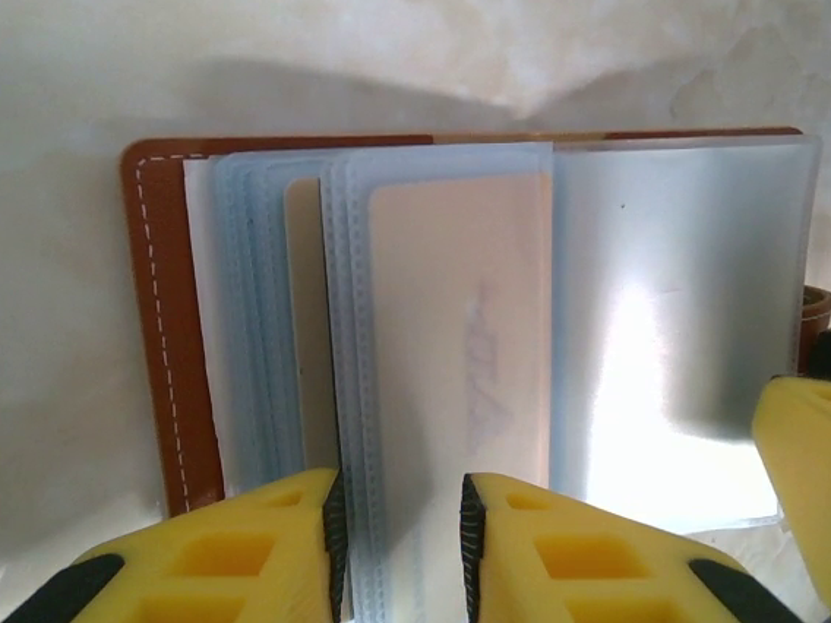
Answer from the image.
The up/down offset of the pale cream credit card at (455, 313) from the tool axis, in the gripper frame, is 1.1 inches up.
